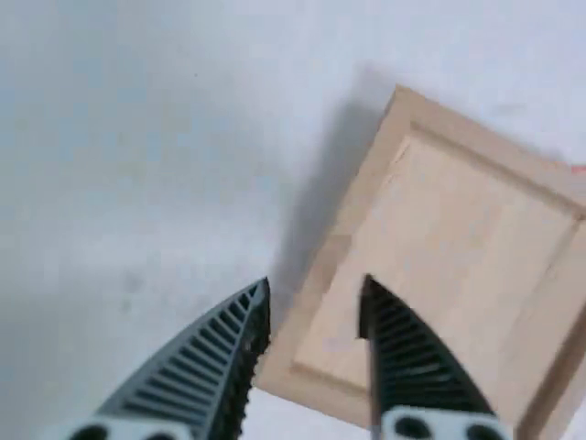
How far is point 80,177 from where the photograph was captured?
0.533 feet

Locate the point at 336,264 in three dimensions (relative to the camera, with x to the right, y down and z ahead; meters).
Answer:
(0.017, 0.017, 0.165)

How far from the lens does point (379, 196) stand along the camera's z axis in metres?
0.169

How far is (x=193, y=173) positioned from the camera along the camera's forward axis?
164 millimetres

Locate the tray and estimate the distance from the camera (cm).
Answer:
(476,248), 17.4 cm

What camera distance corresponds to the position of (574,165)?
0.572 feet

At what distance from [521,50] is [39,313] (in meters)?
0.217

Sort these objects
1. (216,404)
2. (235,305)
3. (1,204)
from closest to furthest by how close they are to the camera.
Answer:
(216,404) < (235,305) < (1,204)

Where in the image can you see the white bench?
(138, 137)

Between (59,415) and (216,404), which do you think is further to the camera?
(59,415)

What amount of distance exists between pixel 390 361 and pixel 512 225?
0.366 ft

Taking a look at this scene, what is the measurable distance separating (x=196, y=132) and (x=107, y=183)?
0.040 metres

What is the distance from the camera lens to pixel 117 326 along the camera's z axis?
0.535 ft

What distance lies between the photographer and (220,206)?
165 millimetres

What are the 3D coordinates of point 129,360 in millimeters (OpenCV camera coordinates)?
(-65, 54, 164)

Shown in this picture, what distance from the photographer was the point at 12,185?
160 millimetres

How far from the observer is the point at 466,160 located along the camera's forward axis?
0.170 m

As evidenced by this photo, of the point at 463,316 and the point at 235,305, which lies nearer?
the point at 235,305

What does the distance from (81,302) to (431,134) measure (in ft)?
0.503
